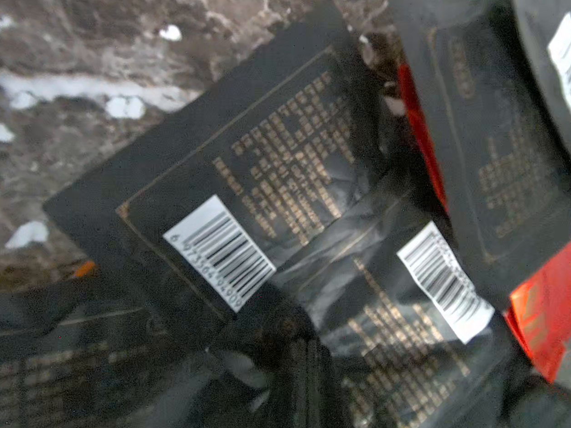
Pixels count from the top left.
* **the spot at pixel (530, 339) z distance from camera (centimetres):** 9
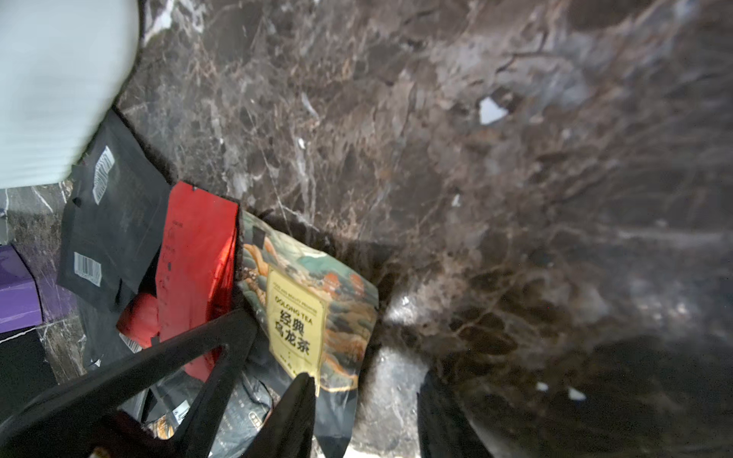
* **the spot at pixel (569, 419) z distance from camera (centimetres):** 8
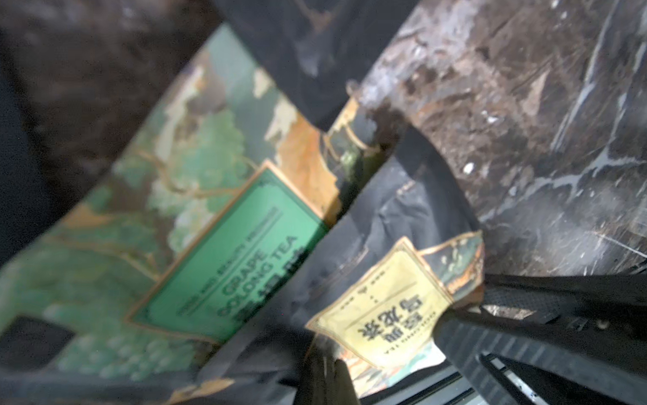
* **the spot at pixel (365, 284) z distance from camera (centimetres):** 7
